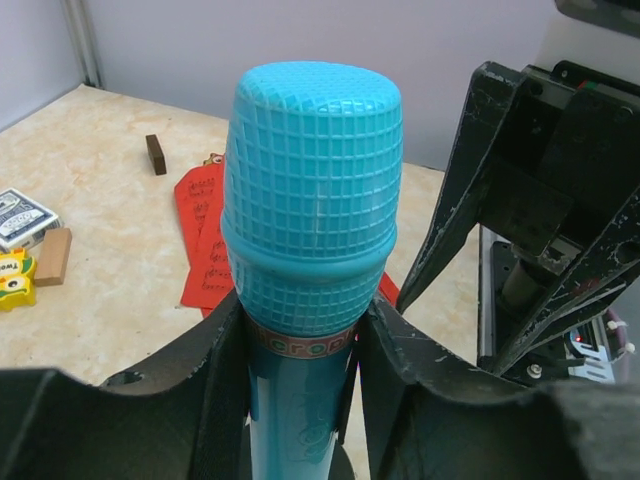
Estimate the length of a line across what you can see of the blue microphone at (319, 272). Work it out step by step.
True size ≈ 3.7 cm
Endpoints: (230, 266), (380, 277)
Size in the image = √((380 - 230)² + (277 - 266)²) = 150 px
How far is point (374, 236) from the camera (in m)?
0.096
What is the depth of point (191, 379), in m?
0.072
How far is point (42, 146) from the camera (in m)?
0.622
